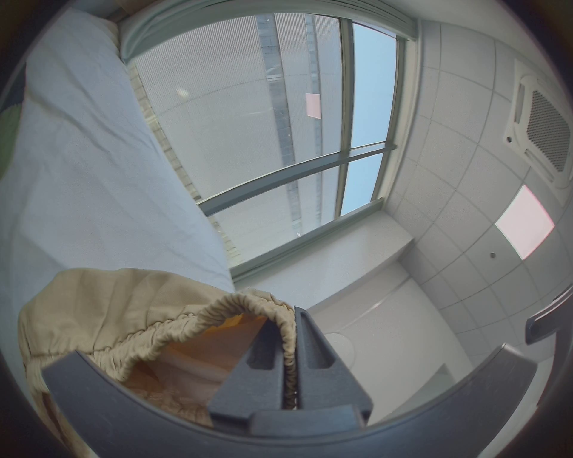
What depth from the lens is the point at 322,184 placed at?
183.8 cm

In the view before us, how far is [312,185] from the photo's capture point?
1772 millimetres

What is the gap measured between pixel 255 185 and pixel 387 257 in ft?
7.052

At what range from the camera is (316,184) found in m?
1.783

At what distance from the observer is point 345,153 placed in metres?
1.641

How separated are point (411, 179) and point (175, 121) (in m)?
2.830

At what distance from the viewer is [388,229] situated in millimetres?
2378

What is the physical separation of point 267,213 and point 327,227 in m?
0.962

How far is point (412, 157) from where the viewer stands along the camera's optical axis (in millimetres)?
1662

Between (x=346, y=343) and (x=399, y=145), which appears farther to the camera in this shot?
(x=346, y=343)

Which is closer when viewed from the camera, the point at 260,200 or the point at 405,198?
the point at 260,200

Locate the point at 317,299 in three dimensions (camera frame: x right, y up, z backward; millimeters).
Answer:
(397, -895, -1864)

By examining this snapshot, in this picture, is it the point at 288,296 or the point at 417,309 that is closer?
the point at 288,296

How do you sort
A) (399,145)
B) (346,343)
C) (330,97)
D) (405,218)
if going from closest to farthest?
(330,97) < (399,145) < (346,343) < (405,218)

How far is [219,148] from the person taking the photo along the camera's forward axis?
3.603ft

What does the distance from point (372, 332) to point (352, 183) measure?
244.4cm

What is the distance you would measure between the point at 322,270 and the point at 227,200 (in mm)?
1509

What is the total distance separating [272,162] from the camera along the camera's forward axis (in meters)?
1.415

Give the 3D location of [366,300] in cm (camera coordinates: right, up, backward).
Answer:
(141.9, -126.1, -241.7)

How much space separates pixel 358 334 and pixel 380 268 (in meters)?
1.166

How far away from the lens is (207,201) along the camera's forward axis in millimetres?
1348

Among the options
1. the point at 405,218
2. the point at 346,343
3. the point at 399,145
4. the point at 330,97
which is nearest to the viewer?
the point at 330,97

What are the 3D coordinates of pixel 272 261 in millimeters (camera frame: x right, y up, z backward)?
(-191, -437, -2075)
